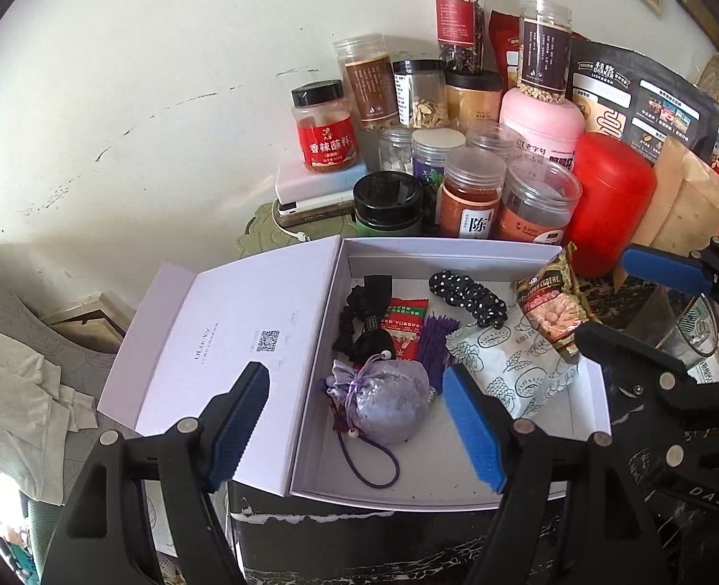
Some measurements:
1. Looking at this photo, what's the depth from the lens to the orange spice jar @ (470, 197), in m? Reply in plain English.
By my estimate, the orange spice jar @ (470, 197) is 0.247m from the camera.
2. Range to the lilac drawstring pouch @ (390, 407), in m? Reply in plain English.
Looking through the camera, the lilac drawstring pouch @ (390, 407) is about 0.194m away.
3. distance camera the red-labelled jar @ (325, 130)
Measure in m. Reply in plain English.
The red-labelled jar @ (325, 130) lies at roughly 0.300m from the camera.
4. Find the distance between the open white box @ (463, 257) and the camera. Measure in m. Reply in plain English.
The z-distance from the camera to the open white box @ (463, 257) is 0.282m.
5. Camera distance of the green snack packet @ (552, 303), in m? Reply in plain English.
The estimated depth of the green snack packet @ (552, 303) from the camera is 0.213m.
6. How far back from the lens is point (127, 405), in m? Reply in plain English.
In camera coordinates, point (127, 405) has a depth of 0.245m.
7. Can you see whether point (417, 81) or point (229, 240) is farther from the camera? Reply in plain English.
Between point (417, 81) and point (229, 240), the object deeper in the scene is point (229, 240).
